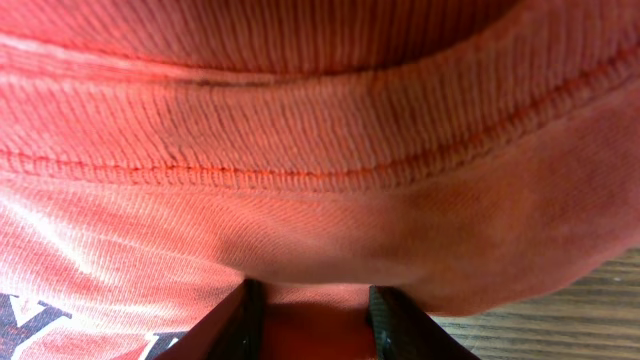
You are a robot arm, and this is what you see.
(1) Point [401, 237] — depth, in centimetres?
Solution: About 7.2 cm.
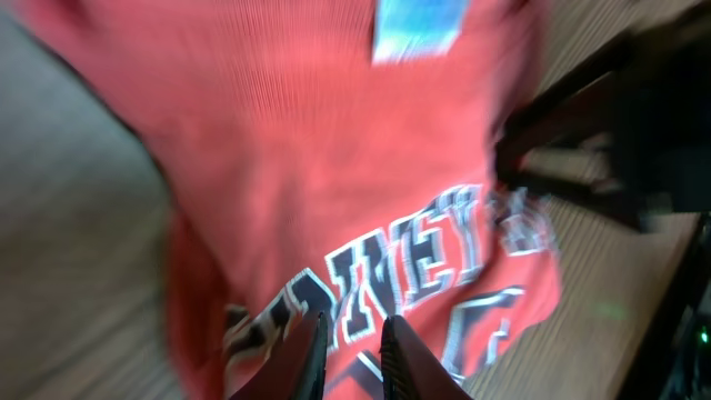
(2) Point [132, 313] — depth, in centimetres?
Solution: About 14.2 cm.
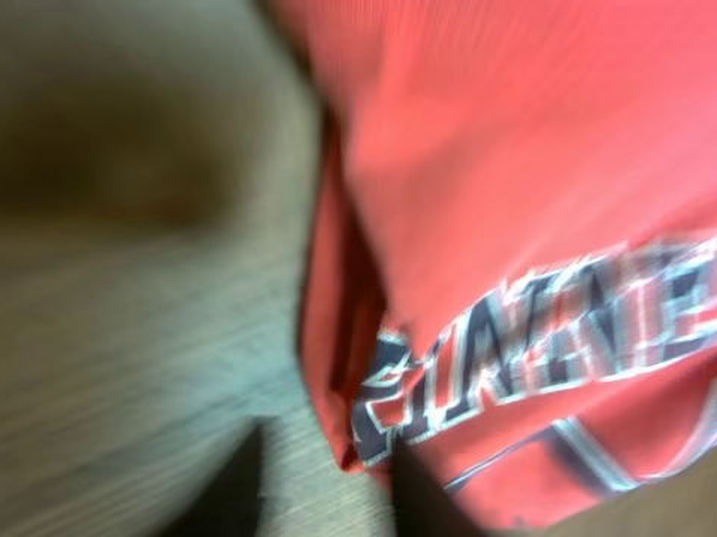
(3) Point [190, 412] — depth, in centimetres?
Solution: About 12.8 cm.
